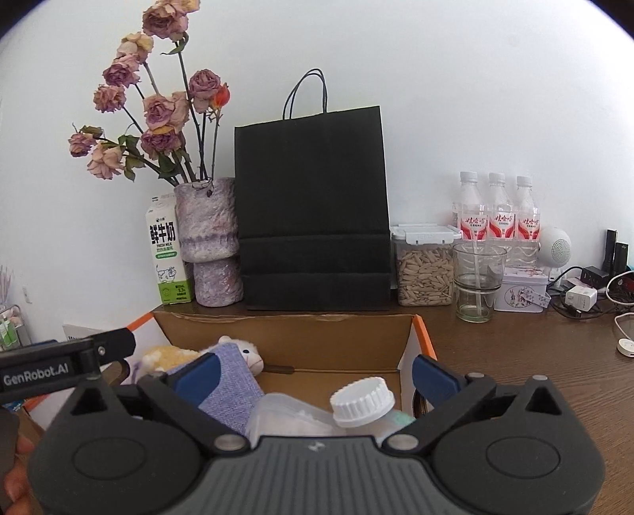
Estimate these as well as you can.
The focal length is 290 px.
In camera coordinates, the surface at 91,356 has a depth of 0.105 m.
The cardboard box @ 341,336 sits 0.306 m from the camera.
Seen from the camera, the surface at 386,241 lies at a depth of 0.441 m.
Between the surface at 280,281 and the surface at 125,218, the lens is nearest to the surface at 280,281.
